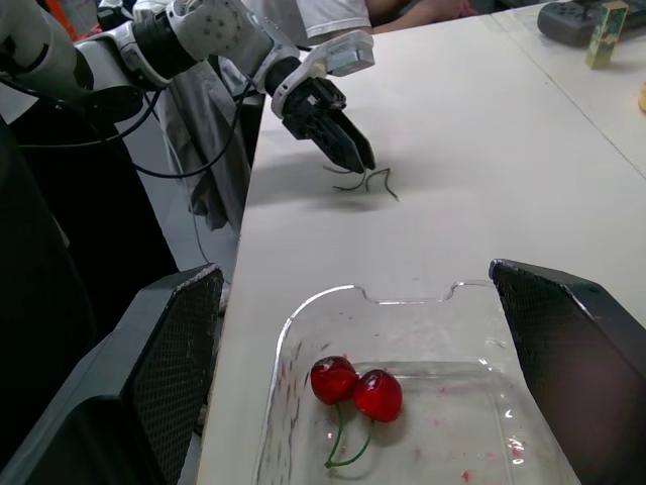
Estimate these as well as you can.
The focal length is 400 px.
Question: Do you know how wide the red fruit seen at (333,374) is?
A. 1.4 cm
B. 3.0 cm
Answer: B

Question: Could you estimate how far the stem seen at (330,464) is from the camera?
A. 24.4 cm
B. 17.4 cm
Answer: A

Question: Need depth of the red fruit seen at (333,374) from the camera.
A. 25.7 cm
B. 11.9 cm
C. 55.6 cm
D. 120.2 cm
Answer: A

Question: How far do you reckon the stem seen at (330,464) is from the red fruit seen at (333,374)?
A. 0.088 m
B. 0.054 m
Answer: B

